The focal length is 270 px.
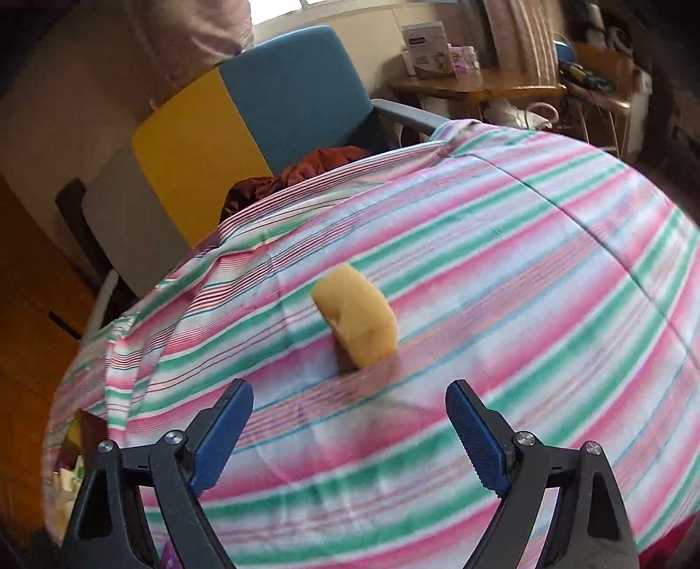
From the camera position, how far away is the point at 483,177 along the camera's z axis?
0.30 meters

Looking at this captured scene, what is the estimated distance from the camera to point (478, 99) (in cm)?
51.6

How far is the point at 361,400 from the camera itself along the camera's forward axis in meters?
0.20

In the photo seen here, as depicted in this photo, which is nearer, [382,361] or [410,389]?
[410,389]

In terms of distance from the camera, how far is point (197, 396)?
0.822 feet

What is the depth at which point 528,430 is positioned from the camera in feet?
0.46

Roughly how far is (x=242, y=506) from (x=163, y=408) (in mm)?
165

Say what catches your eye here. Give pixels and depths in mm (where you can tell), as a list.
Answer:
- white box (426, 47)
- dark red cloth (323, 164): 573 mm
- wooden side table (473, 88)
- sponge (357, 319): 168 mm

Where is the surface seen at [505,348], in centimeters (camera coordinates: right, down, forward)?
(12.2, 3.3, 18.3)

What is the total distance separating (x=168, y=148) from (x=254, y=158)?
314 millimetres

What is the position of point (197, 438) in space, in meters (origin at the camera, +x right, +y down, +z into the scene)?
(-0.048, 0.042, 0.069)

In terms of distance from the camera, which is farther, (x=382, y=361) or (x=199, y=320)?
(x=199, y=320)

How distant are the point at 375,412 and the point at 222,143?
2.830ft

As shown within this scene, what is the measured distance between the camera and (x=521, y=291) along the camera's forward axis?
0.20m

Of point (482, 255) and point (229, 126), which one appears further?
point (229, 126)

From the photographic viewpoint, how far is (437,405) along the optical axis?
0.584 feet

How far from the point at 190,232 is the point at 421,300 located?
2.924 ft

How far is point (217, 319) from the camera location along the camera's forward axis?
30.9 centimetres
